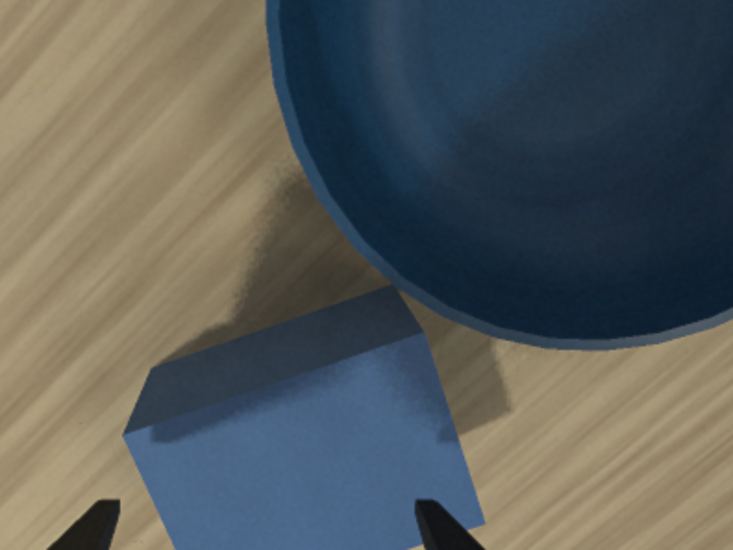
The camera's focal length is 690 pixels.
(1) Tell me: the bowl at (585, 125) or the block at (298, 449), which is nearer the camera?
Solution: block
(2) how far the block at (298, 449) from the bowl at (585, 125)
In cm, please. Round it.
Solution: 13
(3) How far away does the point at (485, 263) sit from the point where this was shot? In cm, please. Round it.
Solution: 20
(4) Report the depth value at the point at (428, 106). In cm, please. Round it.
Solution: 20
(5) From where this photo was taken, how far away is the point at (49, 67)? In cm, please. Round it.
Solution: 19
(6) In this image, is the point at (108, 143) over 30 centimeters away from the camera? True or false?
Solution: False.
